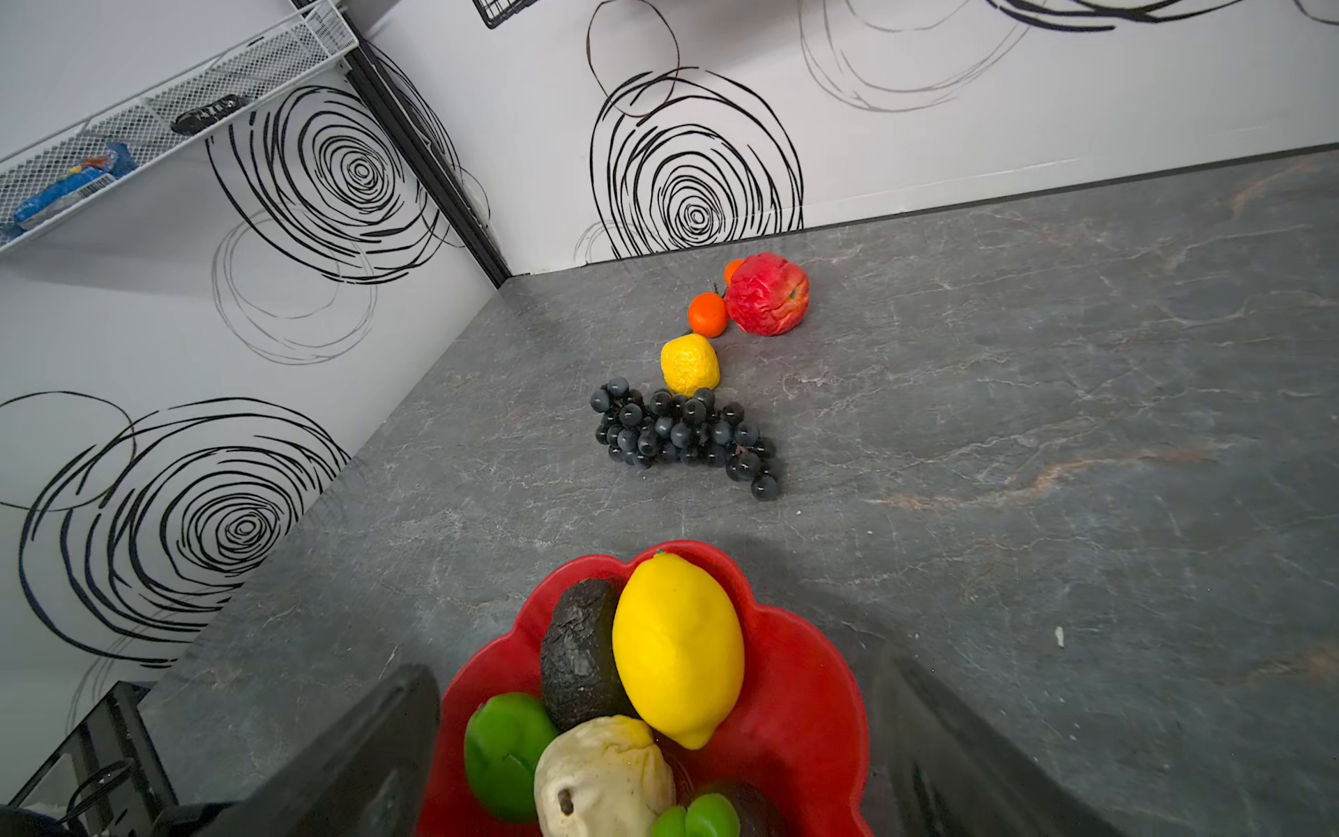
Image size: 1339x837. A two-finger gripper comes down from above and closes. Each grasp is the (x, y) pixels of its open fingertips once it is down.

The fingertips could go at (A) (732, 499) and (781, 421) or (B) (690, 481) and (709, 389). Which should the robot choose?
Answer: B

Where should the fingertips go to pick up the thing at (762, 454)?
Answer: [[674, 472], [723, 393]]

